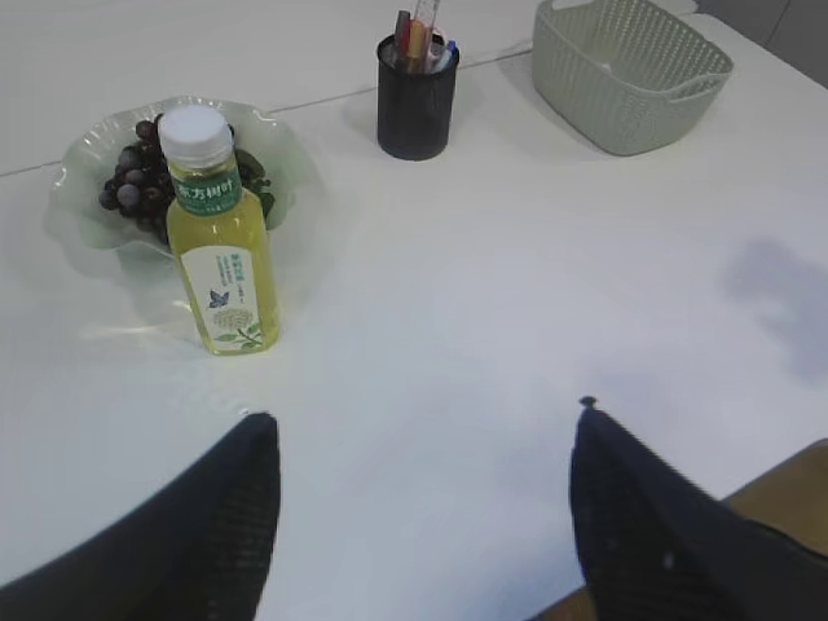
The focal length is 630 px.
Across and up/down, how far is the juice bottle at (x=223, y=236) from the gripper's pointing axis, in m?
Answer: Left by 0.129 m, down by 0.044 m
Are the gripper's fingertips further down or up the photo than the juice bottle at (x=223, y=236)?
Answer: Down
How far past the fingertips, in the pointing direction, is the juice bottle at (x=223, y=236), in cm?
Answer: Approx. 30.0 cm
